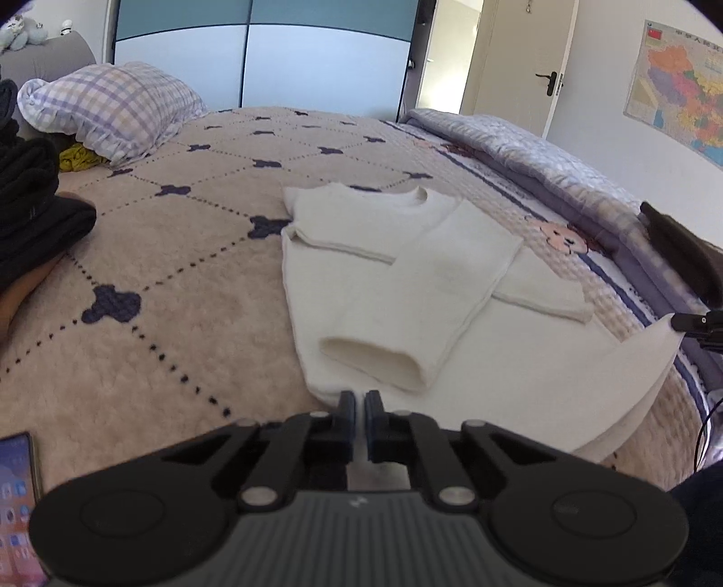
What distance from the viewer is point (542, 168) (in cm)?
64.9

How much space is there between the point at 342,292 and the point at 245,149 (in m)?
0.561

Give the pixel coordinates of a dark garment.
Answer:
(678, 244)

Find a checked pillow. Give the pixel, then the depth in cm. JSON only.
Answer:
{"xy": [113, 109], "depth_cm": 48.8}

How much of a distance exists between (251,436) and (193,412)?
0.130m

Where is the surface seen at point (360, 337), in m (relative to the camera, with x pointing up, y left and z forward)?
(-0.013, -0.002, 0.221)

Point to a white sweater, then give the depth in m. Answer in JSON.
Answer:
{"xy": [406, 280], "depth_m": 0.311}

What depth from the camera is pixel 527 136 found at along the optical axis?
1111 millimetres

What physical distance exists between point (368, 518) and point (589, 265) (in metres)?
0.575

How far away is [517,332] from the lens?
0.295 m

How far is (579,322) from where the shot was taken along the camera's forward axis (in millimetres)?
334

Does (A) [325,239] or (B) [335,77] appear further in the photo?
(B) [335,77]

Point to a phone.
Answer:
[15, 505]

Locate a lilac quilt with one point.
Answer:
(542, 153)

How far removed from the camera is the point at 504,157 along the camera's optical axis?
2.506ft

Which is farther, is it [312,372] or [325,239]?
[325,239]

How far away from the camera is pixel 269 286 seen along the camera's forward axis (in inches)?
11.42

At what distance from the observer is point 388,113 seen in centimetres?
165.6

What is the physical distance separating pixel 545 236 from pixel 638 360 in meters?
0.385

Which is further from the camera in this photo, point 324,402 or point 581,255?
point 581,255

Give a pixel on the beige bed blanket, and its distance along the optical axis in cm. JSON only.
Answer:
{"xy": [181, 280], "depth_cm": 28.5}

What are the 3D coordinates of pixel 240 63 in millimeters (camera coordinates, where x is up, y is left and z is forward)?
(1271, 586, 1259)

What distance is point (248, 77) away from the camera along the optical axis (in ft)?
4.340
